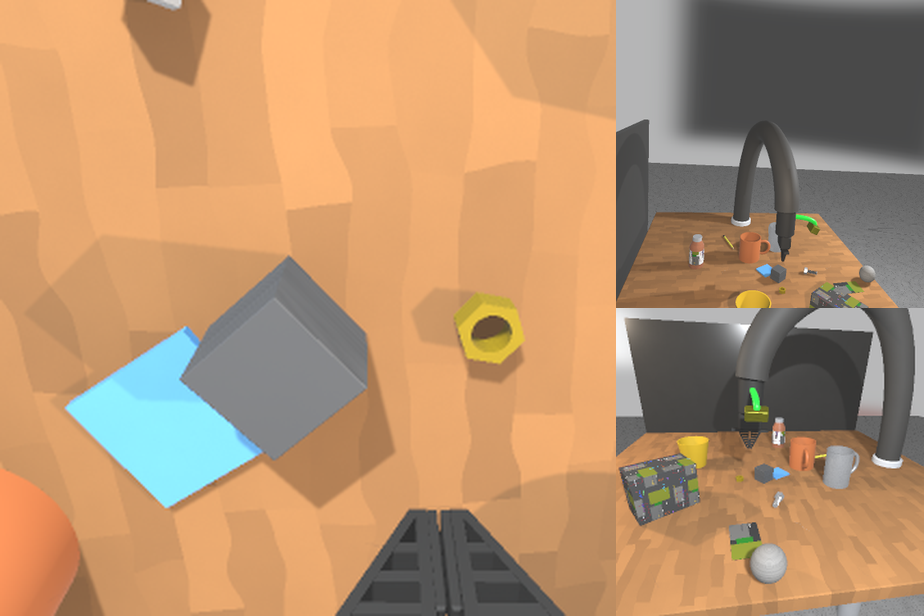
> Compared with the nut @ <500, 340>, is the cube @ <279, 359> farther from the camera?
No.
> How far off is the point at <461, 221> from whoever took this picture, in centimetres? Answer in a sentence.
I'd say 18.4 centimeters.
> Based on this photo, what's the distance between the tile @ <163, 424> and the nut @ <500, 340>, in centimetres? Tell me briefly.
Just about 11.8 centimeters.
> Estimate how far from the lens the tile @ <163, 424> is. (Unit: centimetres) Tell me briefly.
Approximately 21.5 centimeters.
> Estimate the distance from the camera to the point at <87, 310>. (Unit: centimetres) Tell me briefly.
Depth: 20.6 centimeters.
